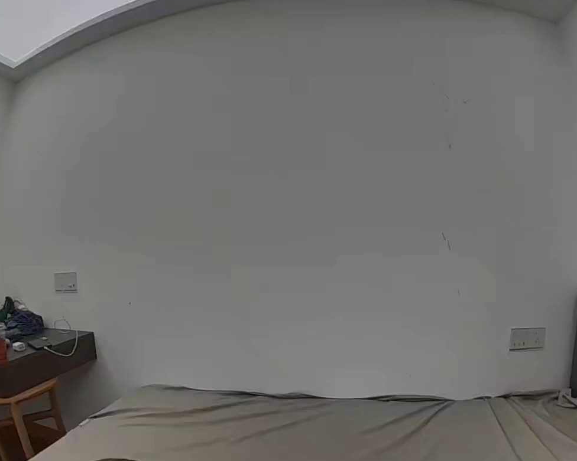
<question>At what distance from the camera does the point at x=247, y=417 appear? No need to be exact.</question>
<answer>Around 42 in.</answer>
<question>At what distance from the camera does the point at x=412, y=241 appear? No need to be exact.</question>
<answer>Around 49 in.</answer>
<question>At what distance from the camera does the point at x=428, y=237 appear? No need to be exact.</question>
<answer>Around 49 in.</answer>
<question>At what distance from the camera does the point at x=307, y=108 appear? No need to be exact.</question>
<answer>Around 54 in.</answer>
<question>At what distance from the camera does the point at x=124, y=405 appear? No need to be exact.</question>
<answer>Around 45 in.</answer>
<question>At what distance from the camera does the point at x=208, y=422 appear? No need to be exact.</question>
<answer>Around 41 in.</answer>
